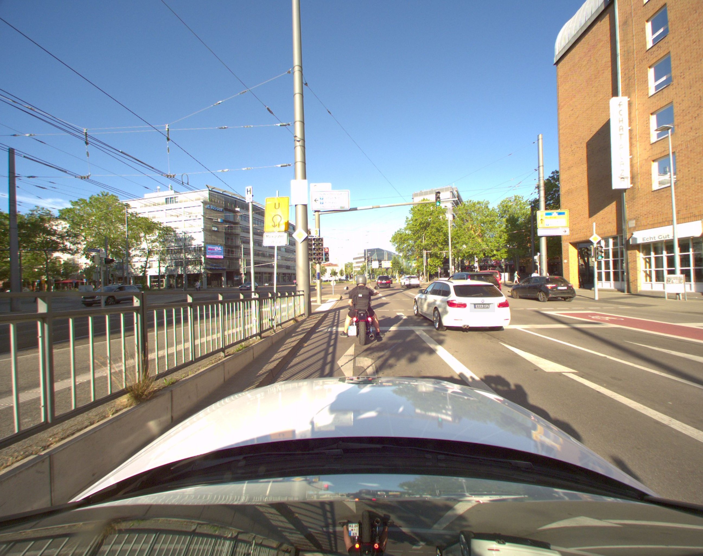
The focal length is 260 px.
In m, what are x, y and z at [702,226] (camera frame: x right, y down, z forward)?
(17.52, -2.52, 13.31)

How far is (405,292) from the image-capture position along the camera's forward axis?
24242 mm

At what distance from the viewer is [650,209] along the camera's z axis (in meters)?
15.7

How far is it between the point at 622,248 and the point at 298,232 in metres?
21.9

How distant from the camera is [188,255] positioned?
66.8 meters

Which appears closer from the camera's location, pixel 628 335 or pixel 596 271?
pixel 628 335

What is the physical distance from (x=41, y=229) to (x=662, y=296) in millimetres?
68749

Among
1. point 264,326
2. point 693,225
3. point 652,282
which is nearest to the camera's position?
point 264,326

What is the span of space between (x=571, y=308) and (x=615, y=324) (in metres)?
4.34

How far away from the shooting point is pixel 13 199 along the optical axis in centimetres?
1920

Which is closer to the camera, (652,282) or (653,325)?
(653,325)

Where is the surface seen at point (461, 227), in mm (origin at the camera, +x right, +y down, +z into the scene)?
(25445, -11560, 63568)

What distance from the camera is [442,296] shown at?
7.46 metres

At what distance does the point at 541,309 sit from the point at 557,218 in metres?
10.9

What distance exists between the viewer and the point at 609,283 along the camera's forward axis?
18.8 metres

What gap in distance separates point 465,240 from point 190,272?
67.9 m

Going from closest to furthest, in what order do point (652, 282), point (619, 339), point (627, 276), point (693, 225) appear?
point (619, 339) < point (693, 225) < point (652, 282) < point (627, 276)

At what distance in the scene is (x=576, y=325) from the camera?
311 inches

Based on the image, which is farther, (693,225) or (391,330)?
(693,225)

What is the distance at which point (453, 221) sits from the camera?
6867 cm

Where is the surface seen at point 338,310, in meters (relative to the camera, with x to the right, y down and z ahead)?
(-0.79, 1.55, 11.96)

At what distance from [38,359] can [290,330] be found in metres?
4.29

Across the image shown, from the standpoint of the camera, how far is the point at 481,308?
638cm
